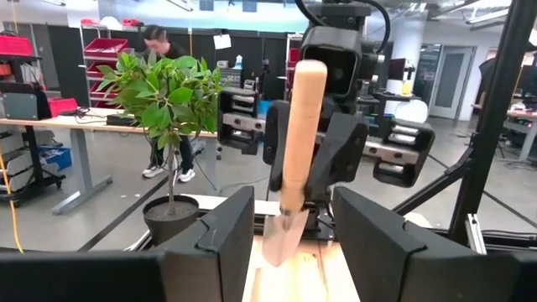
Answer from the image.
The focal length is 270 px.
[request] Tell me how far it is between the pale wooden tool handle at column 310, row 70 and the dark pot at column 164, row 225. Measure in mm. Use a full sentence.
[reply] The distance from the pale wooden tool handle at column 310, row 70 to the dark pot at column 164, row 225 is 525 millimeters.
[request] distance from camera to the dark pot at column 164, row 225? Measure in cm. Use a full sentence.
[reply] The camera is separated from the dark pot at column 164, row 225 by 56.1 centimeters.
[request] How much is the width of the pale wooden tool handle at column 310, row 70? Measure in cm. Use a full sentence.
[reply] The width of the pale wooden tool handle at column 310, row 70 is 1.5 centimeters.
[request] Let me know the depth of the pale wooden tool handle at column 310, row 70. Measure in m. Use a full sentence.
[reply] Seen from the camera, the pale wooden tool handle at column 310, row 70 lies at a depth of 0.134 meters.
